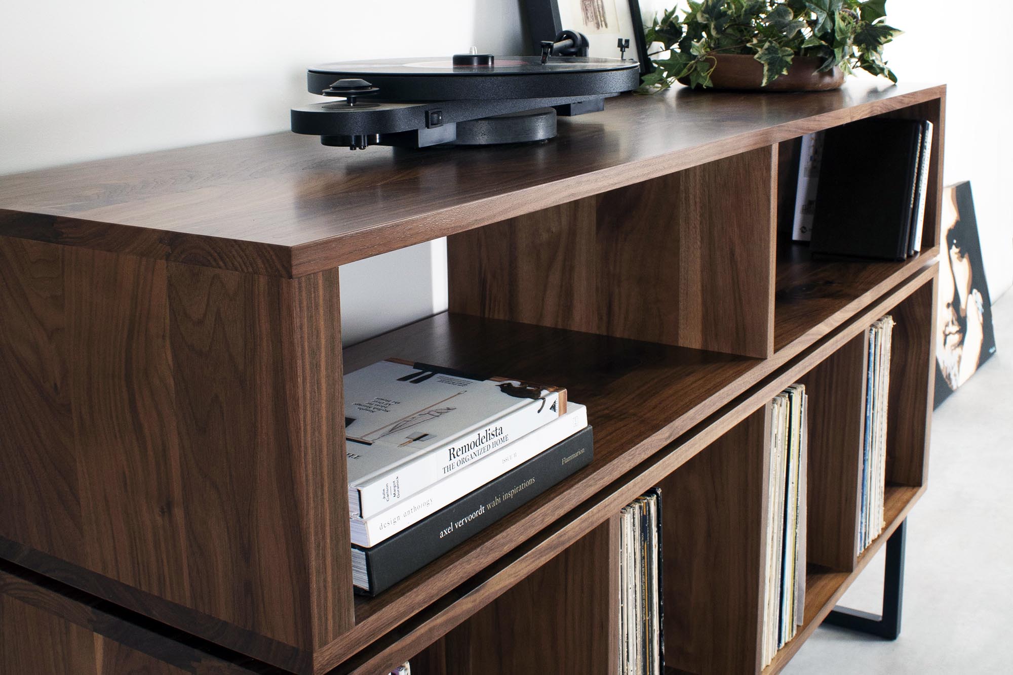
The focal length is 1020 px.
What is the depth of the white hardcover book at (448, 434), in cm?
87.6
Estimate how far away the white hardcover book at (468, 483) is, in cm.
81.5
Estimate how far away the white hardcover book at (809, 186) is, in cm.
189.7
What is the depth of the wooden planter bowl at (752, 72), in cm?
161.9
